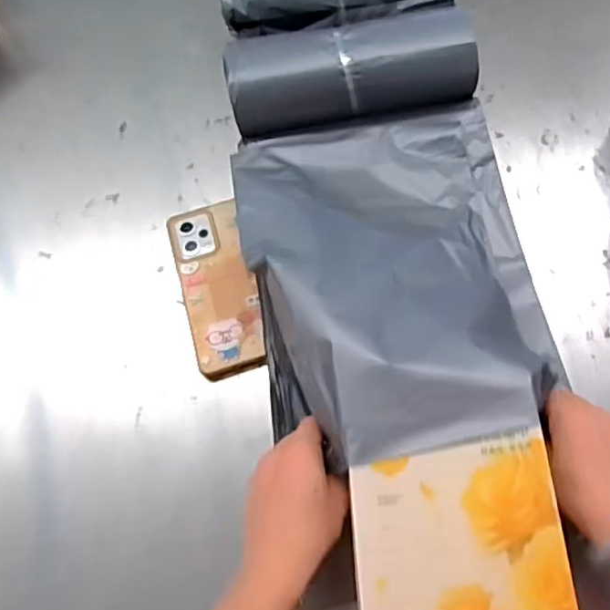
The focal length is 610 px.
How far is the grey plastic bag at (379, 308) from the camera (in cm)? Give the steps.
Edges: (362, 124), (424, 453)
Actual span ≈ 27.2 cm
Span in pixels = √((424 - 362)² + (453 - 124)²) = 335 px
Distance from the camera = focal length × actual span / span in pixels = 610 × 27.2 / 335 = 49.5 cm
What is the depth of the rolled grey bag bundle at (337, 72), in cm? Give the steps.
Edges: (228, 91), (478, 52)
Actual span ≈ 25.4 cm
Span in pixels = √((478 - 228)² + (91 - 52)²) = 253 px
Distance from the camera = focal length × actual span / span in pixels = 610 × 25.4 / 253 = 61.2 cm
